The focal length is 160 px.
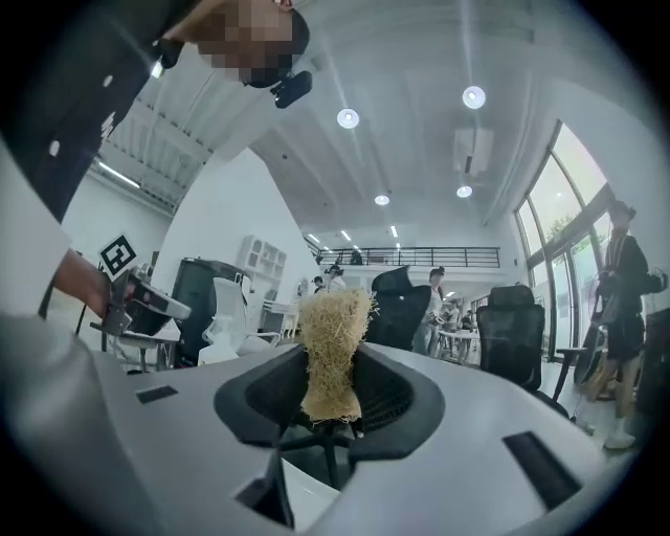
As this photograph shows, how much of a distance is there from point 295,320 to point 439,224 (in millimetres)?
6557

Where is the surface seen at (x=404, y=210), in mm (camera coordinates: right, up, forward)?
(3061, 2274, 6191)

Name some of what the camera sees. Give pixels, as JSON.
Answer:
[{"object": "scrubber", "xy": [333, 351]}]

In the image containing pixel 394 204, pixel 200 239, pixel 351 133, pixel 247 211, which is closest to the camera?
pixel 200 239

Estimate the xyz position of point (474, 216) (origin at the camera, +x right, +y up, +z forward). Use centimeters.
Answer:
(567.3, 192.8, 491.8)

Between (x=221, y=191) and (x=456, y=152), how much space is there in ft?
19.031

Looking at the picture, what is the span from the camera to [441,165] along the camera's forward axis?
3.866 meters

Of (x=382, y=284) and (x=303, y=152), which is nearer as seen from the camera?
(x=382, y=284)

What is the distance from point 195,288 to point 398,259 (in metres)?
6.423

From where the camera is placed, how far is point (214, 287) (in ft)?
4.119

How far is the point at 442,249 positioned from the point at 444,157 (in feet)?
10.672

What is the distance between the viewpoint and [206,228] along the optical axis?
2148mm

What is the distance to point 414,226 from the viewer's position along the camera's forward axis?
21.426 feet

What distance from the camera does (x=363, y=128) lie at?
3.685m

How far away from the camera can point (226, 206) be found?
244.5 centimetres

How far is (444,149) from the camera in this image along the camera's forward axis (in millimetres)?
3352

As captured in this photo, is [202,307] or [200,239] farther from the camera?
[200,239]

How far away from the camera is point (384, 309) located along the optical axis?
91.3cm
